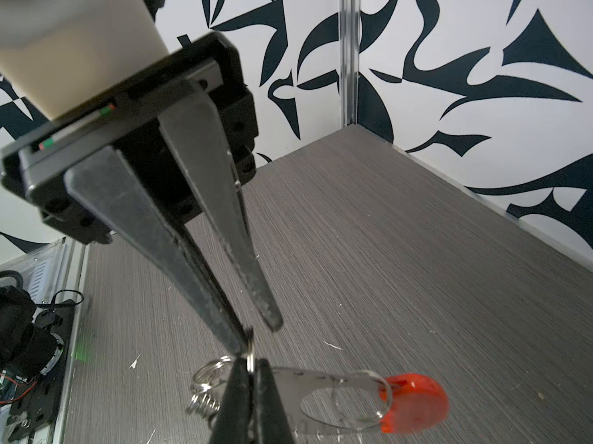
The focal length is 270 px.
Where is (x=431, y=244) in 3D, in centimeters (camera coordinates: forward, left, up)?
(45.8, -20.4, -3.2)

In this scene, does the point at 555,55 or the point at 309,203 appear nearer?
the point at 555,55

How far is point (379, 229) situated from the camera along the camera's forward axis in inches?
19.24

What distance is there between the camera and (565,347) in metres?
0.35

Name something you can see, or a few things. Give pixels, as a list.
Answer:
- keyring (317,379)

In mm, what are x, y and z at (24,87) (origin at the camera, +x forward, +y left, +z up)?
(69, 82, 39)

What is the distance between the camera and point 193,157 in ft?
0.29

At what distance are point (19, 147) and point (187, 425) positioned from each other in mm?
356

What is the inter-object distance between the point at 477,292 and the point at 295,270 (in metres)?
0.25

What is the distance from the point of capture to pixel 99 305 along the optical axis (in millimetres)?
450

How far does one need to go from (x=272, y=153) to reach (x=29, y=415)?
26.81 inches

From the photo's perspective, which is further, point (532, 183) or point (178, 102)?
point (532, 183)

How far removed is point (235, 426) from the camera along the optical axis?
6.3 cm

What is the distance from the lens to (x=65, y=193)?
0.09m

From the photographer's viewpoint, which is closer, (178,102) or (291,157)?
(178,102)

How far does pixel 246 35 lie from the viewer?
55.3cm

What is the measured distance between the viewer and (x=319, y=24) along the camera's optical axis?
24.17 inches

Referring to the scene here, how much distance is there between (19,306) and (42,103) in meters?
0.42
